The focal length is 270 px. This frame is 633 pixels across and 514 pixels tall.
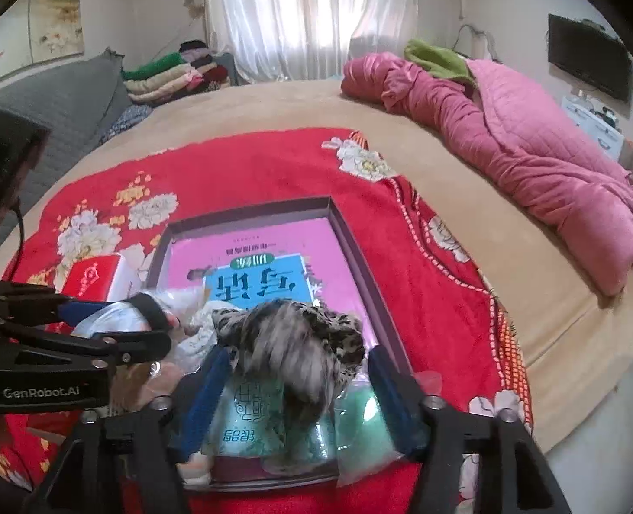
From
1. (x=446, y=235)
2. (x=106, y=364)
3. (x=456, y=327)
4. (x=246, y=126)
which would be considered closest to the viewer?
(x=106, y=364)

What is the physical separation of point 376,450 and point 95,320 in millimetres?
190

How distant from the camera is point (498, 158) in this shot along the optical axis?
440 mm

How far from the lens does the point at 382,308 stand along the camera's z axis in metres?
0.23

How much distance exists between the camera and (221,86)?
1.93m

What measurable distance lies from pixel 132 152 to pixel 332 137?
66.2cm

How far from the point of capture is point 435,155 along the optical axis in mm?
567

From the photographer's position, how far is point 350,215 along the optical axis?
1.176 ft

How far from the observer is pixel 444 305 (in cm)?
25.3

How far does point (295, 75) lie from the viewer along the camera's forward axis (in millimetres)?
2198

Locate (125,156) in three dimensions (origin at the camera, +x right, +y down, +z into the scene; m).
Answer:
(-0.617, -0.350, 0.670)

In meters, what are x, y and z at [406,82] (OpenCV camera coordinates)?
(0.308, -0.592, 0.726)

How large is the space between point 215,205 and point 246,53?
8.202ft

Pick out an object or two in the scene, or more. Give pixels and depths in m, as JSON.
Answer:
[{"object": "leopard scrunchie", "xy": [293, 334], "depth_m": 0.123}, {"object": "box", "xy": [351, 239], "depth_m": 0.290}]

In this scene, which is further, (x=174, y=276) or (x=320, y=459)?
(x=174, y=276)

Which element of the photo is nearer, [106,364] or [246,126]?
[106,364]

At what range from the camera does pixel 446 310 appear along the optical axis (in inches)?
9.81

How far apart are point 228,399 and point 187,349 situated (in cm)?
5.6
